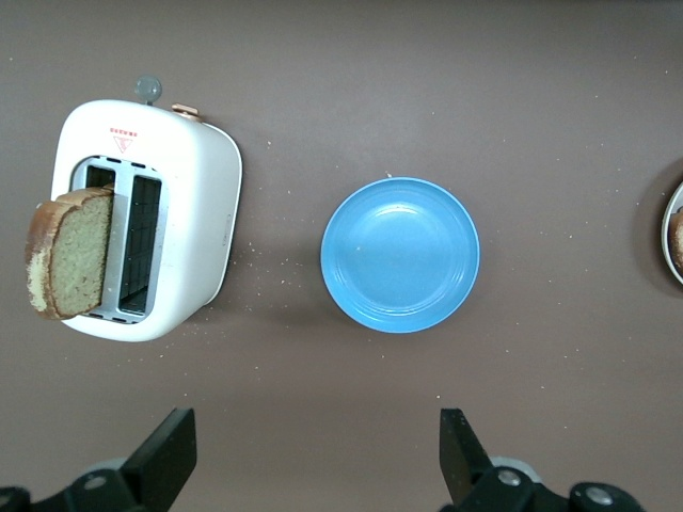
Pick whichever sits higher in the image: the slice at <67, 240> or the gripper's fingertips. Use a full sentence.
In the image, the slice at <67, 240> appears higher than the gripper's fingertips.

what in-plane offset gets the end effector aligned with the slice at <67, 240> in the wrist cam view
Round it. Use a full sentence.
In the plane normal to the approach direction, the tool must move to align with the slice at <67, 240> by 21 centimetres left and 6 centimetres up.

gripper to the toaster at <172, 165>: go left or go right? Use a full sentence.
Measured against the claw, the toaster at <172, 165> lies left.

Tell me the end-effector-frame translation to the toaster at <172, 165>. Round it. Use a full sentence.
In the end effector's own frame, reaching the toaster at <172, 165> takes a move of 14 centimetres left, 13 centimetres up and 21 centimetres forward.

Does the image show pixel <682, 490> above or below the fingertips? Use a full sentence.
In the image, pixel <682, 490> is below the fingertips.

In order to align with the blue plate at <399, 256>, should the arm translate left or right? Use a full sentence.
Horizontally, the blue plate at <399, 256> is offset from the gripper to the right.

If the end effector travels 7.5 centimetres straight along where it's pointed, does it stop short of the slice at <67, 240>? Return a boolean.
true

